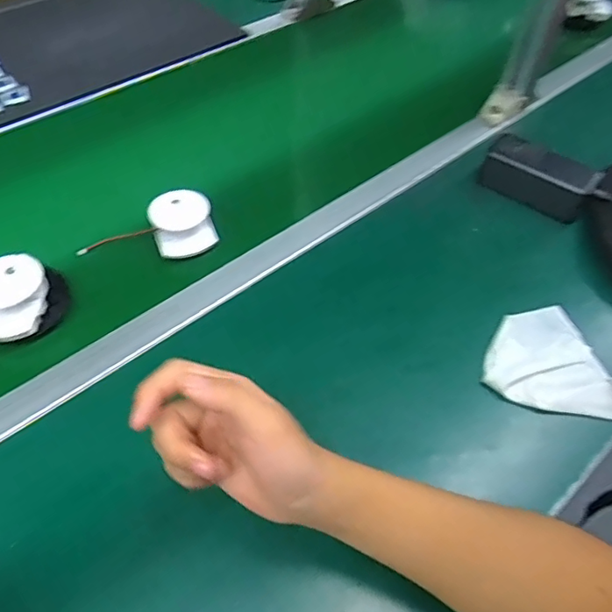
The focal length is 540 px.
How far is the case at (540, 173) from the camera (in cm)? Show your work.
Endpoints: (488, 150), (588, 196)
True size ≈ 13.1 cm
Size in the image = √((588 - 488)² + (196 - 150)²) = 110 px
Distance from the camera = focal length · true size / size in the image = 540 · 13.1 / 110 = 64.3 cm
